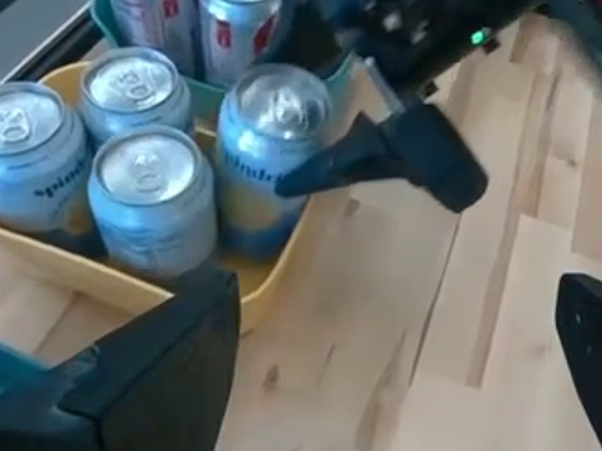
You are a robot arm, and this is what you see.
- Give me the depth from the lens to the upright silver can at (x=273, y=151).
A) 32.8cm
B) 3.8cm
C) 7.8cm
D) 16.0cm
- A
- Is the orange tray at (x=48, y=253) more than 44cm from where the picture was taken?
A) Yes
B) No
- B
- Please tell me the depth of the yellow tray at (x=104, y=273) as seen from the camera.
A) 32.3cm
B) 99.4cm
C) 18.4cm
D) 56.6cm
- A
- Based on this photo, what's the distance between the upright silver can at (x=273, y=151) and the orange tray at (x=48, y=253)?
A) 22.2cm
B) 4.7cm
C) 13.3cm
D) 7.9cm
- C
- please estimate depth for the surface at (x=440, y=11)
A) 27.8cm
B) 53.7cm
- A
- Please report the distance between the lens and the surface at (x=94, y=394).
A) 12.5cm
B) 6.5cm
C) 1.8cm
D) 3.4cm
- B
